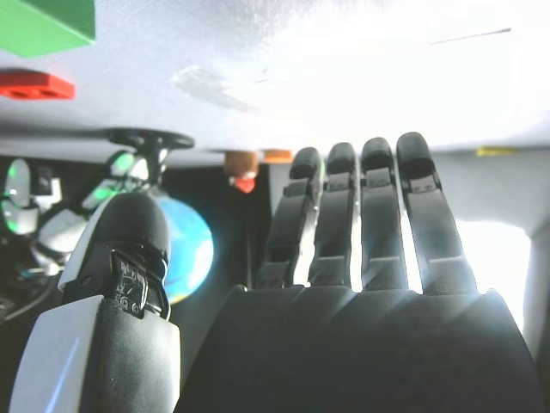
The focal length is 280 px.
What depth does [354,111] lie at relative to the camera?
9.77 inches

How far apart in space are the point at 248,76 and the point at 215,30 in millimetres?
50

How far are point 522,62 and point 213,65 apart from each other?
0.175m

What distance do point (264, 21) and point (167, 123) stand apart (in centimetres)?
21.5

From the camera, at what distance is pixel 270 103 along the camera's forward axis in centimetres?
22.9

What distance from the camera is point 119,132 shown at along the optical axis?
33.4cm

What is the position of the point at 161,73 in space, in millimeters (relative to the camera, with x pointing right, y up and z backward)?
(-80, 87, -171)

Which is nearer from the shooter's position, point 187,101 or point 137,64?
point 137,64

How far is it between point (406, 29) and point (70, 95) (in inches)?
8.36

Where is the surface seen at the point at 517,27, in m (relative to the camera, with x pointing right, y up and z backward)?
(0.101, 0.083, -0.120)

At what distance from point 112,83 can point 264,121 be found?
0.447ft

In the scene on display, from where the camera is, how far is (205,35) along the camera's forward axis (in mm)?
131

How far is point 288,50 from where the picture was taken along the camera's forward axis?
0.144 m

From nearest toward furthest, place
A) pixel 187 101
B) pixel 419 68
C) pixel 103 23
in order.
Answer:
1. pixel 103 23
2. pixel 419 68
3. pixel 187 101

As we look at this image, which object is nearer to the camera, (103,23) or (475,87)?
(103,23)

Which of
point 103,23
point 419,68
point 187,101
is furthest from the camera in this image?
point 187,101

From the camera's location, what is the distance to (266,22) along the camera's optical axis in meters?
0.121

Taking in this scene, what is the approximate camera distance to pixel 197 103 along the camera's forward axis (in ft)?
0.754

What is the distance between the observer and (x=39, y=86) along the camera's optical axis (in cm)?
17.0

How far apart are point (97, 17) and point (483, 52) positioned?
185 mm

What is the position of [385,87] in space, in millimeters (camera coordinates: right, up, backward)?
(66, 88, -194)

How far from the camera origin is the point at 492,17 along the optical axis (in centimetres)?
11.5
